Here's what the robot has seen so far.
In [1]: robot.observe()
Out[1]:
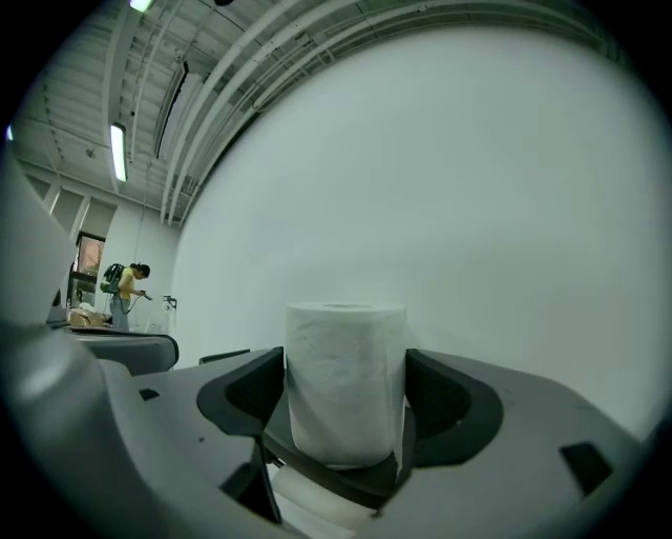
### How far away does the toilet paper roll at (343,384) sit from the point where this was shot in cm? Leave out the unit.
6.8

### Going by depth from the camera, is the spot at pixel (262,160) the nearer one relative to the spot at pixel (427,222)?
Nope

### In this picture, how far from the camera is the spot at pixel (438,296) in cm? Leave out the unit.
12.1

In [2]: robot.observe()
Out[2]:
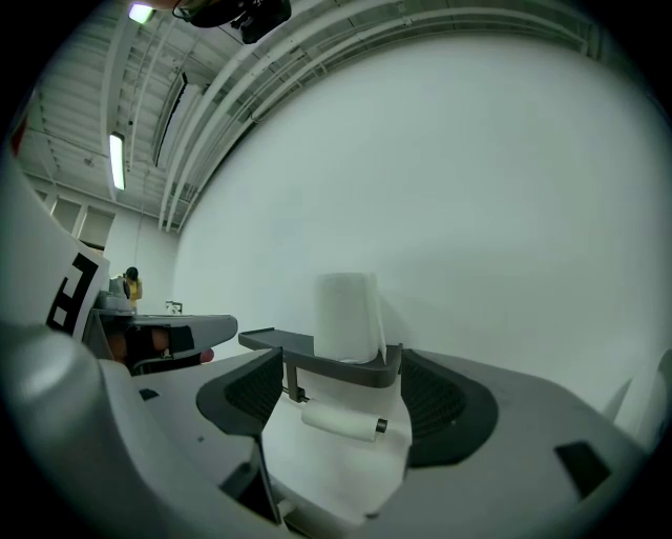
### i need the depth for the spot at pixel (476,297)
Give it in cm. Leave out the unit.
16.3

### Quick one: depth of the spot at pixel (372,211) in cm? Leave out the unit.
26.8

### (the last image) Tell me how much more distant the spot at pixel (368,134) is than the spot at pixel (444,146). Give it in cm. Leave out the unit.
10.0

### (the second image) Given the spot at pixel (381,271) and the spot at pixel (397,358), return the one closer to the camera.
spot at pixel (397,358)

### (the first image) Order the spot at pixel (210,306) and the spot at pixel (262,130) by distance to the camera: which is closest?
spot at pixel (210,306)

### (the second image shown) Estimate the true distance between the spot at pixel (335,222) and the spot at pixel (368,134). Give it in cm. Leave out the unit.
24.9

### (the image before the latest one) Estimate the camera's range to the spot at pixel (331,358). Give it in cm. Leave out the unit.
6.9

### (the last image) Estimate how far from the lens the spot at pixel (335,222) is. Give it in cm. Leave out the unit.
30.9

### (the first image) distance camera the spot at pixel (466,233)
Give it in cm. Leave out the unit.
11.7

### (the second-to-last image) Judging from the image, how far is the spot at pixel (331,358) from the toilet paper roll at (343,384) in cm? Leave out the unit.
1.6

